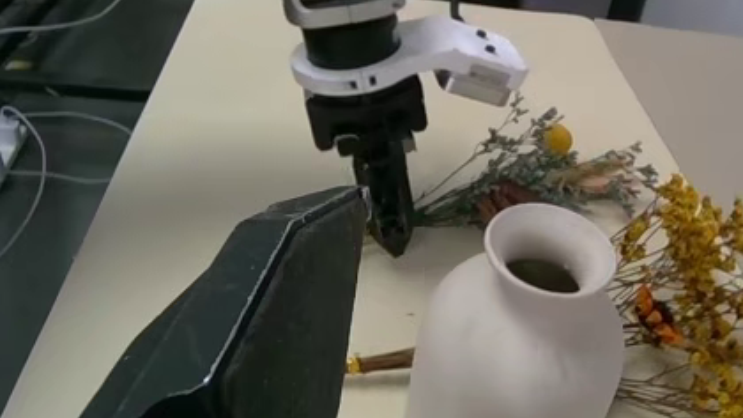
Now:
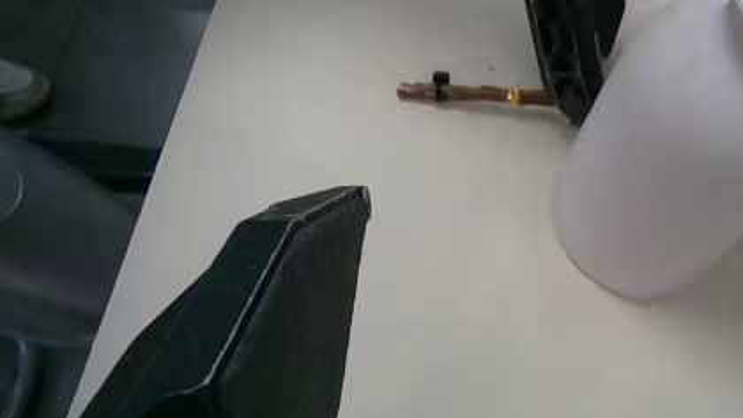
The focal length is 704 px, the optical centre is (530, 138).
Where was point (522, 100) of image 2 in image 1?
[362, 367]
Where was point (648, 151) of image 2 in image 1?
[455, 409]
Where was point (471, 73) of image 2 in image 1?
hidden
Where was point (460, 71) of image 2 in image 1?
hidden
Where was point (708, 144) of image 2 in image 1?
[501, 394]
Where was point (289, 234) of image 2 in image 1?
on the gripper
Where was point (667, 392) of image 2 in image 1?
out of view
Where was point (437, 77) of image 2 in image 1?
hidden
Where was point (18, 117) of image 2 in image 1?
out of view
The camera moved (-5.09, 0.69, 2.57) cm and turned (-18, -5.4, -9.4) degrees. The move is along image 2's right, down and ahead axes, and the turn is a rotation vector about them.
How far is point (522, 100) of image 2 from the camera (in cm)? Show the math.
In image 1: (362, 367)
Lens distortion: small
Corrected for the turn = (362, 367) rotated by (18, 5.4, 9.4) degrees = (421, 114)
Disparity in x = 421 - 522 = -101 px
Pixels from centre = 421 - 530 = -109 px
Depth = (focal length * move right - pixels from centre * move ahead) / disparity = (704 * (-5.09) - (-109) * 2.57) / (-101) = (-3583.36 - (-280.13)) / (-101) = -3303.23 / (-101) = 32.7 cm
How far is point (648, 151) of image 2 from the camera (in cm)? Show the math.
In image 1: (455, 409)
Lens distortion: small
Corrected for the turn = (455, 409) rotated by (18, 5.4, 9.4) degrees = (502, 166)
Disparity in x = 502 - 648 = -146 px
Pixels from centre = 502 - 530 = -28 px
Depth = (focal length * move right - pixels from centre * move ahead) / disparity = (704 * (-5.09) - (-28) * 2.57) / (-146) = (-3583.36 - (-71.96)) / (-146) = -3511.4 / (-146) = 24.1 cm
